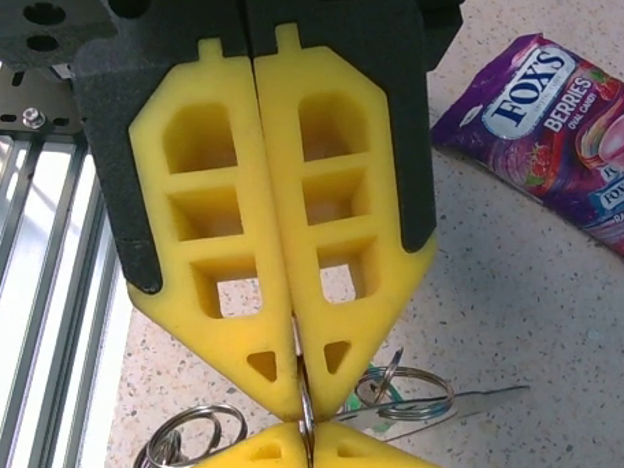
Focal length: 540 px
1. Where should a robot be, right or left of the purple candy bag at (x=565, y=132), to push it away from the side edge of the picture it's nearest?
right
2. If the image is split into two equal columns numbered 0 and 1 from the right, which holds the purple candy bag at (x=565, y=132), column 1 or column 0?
column 0
